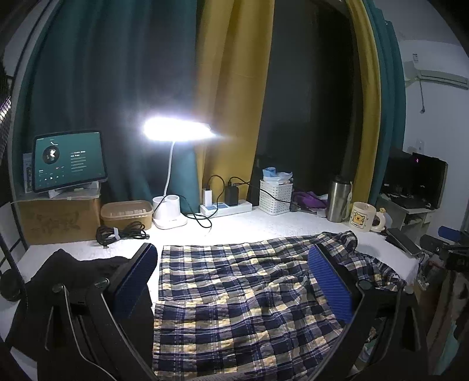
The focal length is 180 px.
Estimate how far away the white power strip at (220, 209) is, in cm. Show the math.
Real size ~ 19.5 cm
Endpoints: (200, 212), (251, 205)
Apparent size = sqrt((251 - 200)**2 + (212 - 205)**2) = 51 px
Distance = focal length * real size / apparent size = 180 * 19.5 / 51 = 68.8 cm
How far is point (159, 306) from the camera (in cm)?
21.8
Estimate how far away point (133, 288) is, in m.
0.069
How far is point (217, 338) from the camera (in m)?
0.180
